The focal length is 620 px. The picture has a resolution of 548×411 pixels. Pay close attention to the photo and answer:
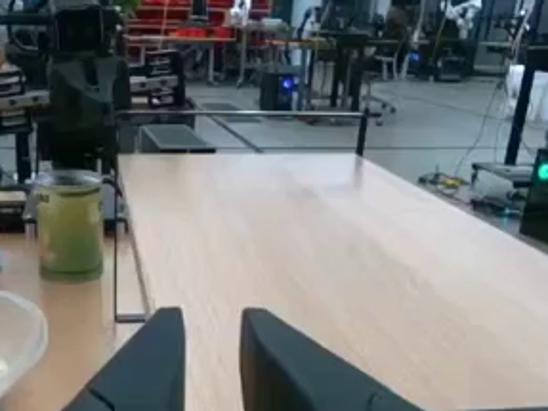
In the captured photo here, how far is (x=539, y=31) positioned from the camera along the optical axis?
3.91 meters

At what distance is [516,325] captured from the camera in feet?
0.80

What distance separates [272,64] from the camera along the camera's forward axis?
207.26 inches

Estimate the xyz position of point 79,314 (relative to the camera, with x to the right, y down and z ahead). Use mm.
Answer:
(-175, 98, 525)

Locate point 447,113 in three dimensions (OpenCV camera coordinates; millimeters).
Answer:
(1420, -763, 5577)

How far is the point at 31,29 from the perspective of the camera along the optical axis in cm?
56.7

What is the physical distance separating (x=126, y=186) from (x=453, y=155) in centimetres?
499.9

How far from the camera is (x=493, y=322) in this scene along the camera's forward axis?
0.25m

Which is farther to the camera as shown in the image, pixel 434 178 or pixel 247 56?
pixel 247 56

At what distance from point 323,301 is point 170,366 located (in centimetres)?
17.7

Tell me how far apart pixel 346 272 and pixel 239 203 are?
112 millimetres

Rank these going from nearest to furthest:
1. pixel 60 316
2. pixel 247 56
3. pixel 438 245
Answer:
pixel 438 245 < pixel 60 316 < pixel 247 56

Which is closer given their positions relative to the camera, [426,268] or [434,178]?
[426,268]

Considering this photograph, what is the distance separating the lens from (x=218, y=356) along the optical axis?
7.85 inches

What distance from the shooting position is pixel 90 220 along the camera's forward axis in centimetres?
58.7

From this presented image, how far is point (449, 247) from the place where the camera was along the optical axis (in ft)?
1.06

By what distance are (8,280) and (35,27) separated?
0.25 m

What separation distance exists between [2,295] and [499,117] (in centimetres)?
534.5

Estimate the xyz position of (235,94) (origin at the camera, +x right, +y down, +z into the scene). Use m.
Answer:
(-0.349, -0.938, 5.303)

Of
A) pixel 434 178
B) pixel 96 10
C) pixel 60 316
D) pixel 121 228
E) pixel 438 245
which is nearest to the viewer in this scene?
pixel 438 245

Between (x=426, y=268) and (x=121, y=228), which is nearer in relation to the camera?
(x=426, y=268)

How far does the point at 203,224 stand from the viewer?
33.3 centimetres

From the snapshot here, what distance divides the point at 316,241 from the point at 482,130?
529.0 centimetres
